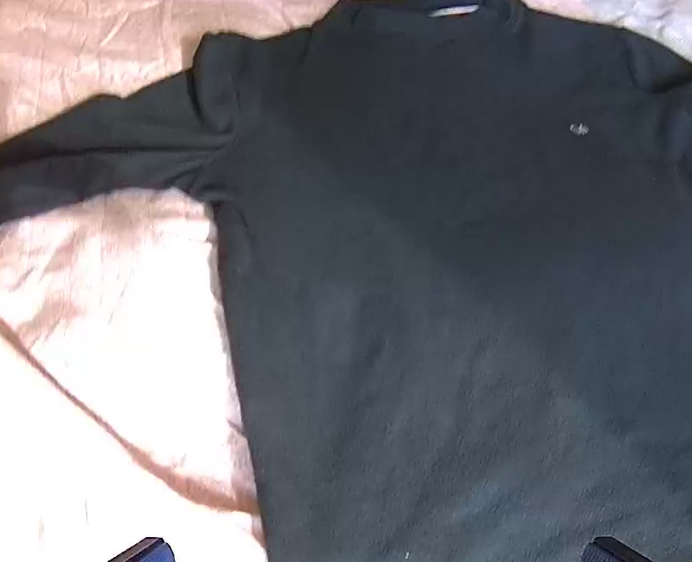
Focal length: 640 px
**Question:** closer one? point (571, 7) / point (206, 496)
**Answer:** point (206, 496)

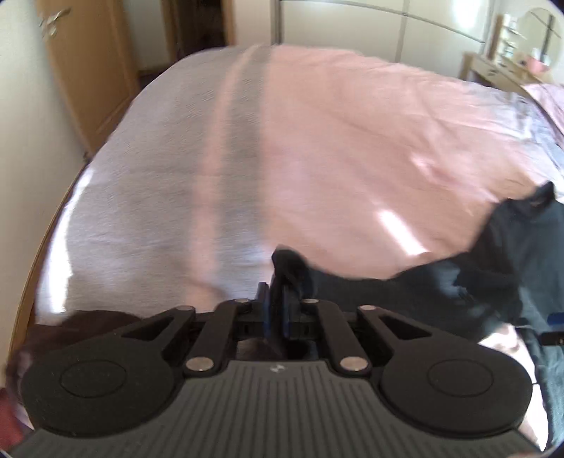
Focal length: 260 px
**Question:** closer one? point (307, 401) / point (400, 26)
**Answer:** point (307, 401)

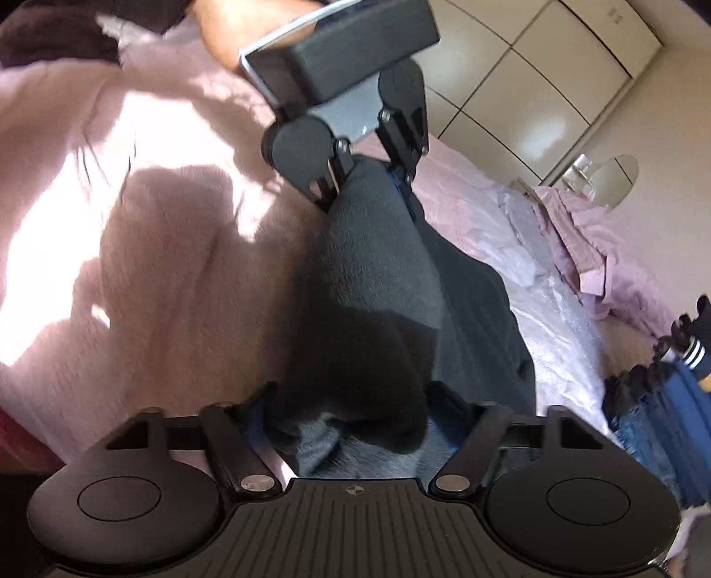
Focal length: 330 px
**Question:** closer one? point (382, 508) / point (577, 70)
**Answer:** point (382, 508)

